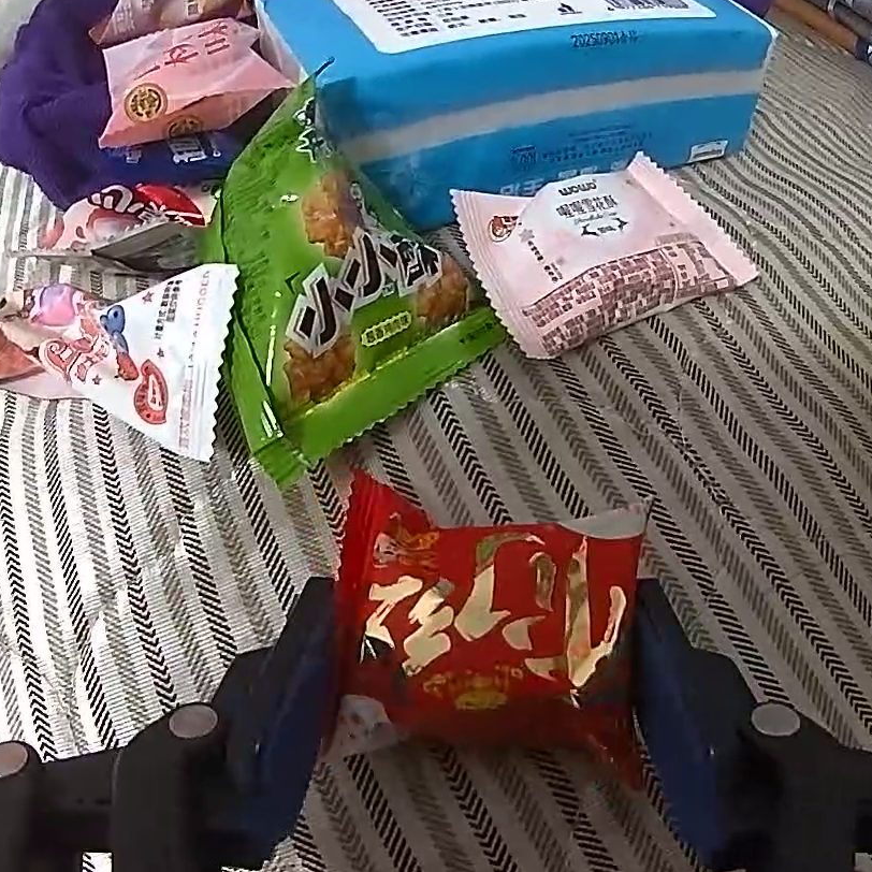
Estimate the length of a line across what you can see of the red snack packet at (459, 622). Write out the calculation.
Actual span ~ 5.0 cm
Endpoints: (337, 606), (632, 646)
Span in the image = sqrt((632 - 337)**2 + (646 - 606)**2) = 298 px
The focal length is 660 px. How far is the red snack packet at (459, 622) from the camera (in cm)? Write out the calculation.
Distance = focal length * actual span / span in the image = 660 * 5.0 / 298 = 11.1 cm
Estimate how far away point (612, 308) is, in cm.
16.4
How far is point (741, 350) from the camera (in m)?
0.169
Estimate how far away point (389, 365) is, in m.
0.144
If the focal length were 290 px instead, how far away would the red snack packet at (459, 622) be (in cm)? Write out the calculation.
Distance = focal length * actual span / span in the image = 290 * 5.0 / 298 = 4.9 cm
